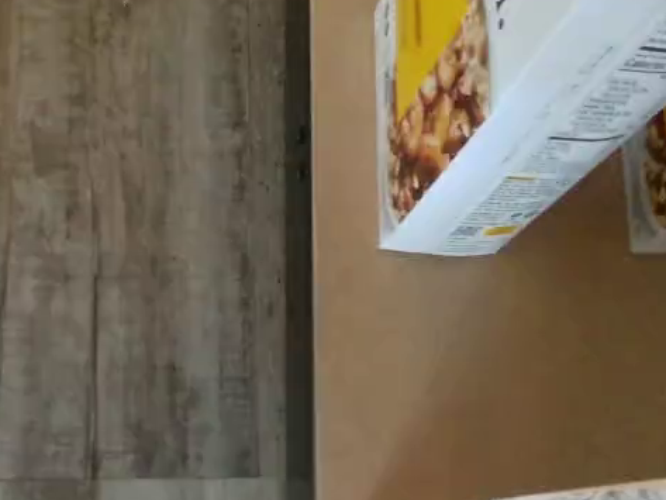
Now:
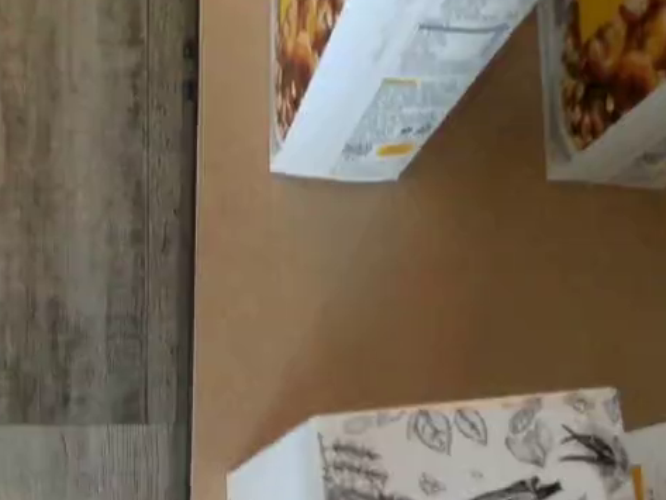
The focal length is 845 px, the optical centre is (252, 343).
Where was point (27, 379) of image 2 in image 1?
[149, 437]
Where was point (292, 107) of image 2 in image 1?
[413, 196]
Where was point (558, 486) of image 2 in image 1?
out of view
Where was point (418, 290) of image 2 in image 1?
[520, 356]
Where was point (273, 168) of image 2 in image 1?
[383, 245]
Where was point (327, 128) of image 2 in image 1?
[443, 215]
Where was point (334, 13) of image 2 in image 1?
[472, 125]
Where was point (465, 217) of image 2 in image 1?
[559, 288]
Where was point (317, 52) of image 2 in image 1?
[448, 155]
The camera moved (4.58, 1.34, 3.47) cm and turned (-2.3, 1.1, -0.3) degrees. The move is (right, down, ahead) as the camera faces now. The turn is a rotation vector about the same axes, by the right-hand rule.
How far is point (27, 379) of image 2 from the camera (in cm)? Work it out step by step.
In image 1: (149, 437)
Lens distortion: small
With the camera's turn undone = (149, 437) rotated by (2.3, -1.1, 0.3) degrees = (132, 402)
Disparity in x = 132 − 27 = 105 px
Pixels from centre = 132 − 252 = -120 px
Depth = (focal length × move right − pixels from centre × move ahead) / disparity = (845 × 4.58 − (-120) × 3.47) / 105 = (3870.1 − (-416.4)) / 105 = 4286.5 / 105 = 40.8 cm
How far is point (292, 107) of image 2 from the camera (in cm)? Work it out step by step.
In image 1: (413, 196)
Lens distortion: small
With the camera's turn undone = (413, 196) rotated by (2.3, -1.1, 0.3) degrees = (398, 162)
Disparity in x = 398 − 292 = 106 px
Pixels from centre = 398 − 252 = 146 px
Depth = (focal length × move right − pixels from centre × move ahead) / disparity = (845 × 4.58 − 146 × 3.47) / 106 = (3870.1 − 506.62) / 106 = 3363.48 / 106 = 31.7 cm
